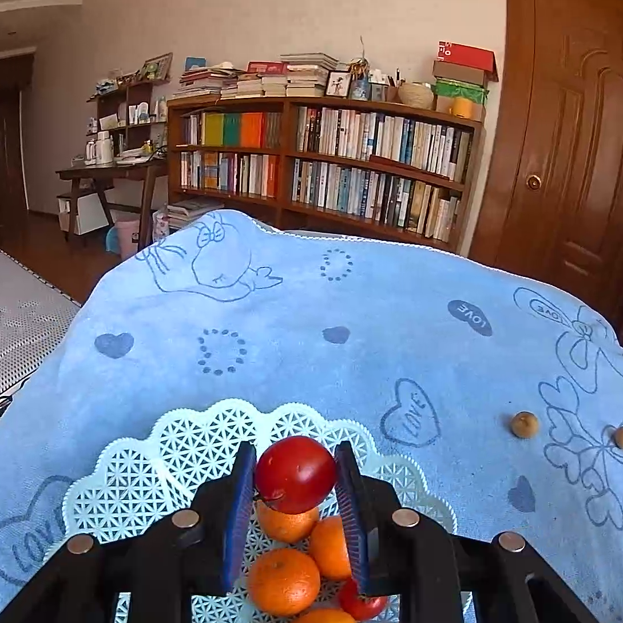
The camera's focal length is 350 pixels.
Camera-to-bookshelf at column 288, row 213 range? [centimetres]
160.8

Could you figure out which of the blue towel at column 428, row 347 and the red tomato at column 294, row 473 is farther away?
blue towel

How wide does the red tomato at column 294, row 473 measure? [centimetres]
2.7

